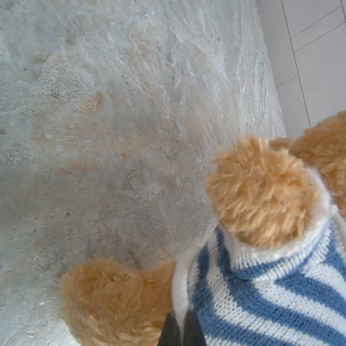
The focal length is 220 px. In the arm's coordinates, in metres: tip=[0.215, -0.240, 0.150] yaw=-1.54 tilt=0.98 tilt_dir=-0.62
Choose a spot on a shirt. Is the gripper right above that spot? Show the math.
Shirt: at (279, 300)
Spot straight below the gripper: (69, 289)
Offset right in the picture ≈ 0.030 m
Offset up in the picture ≈ 0.008 m (as if seen from straight overhead; perspective puts the point's pixel below the landing spot)
Picture right, in the arm's axes = (cos(yaw), sin(yaw)) = (cos(-1.54), sin(-1.54)) = (0.031, -1.000)
Picture up, in the arm's axes = (-sin(yaw), cos(yaw)) = (1.000, 0.031)
Move = offset right × picture right + offset up × picture up = 0.030 × (0.031, -1.000) + 0.008 × (1.000, 0.031) = (0.009, -0.030) m
New position = tip + move = (0.215, -0.240) + (0.009, -0.030) = (0.224, -0.270) m
Distance to move = √(0.009² + (-0.030)²) = 0.031 m
Lined up (within 0.02 m)? 0.031 ≥ 0.02, so no
